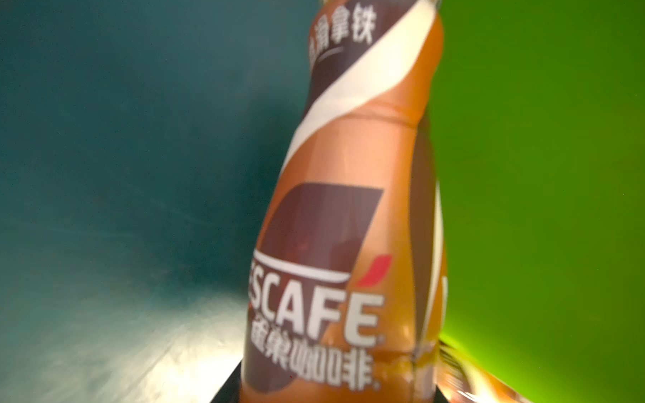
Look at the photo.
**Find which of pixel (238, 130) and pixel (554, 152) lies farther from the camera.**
pixel (238, 130)

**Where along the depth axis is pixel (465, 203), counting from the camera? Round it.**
about 12 centimeters

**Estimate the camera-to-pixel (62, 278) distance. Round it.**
about 9 centimeters

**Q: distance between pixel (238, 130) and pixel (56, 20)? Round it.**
about 7 centimeters

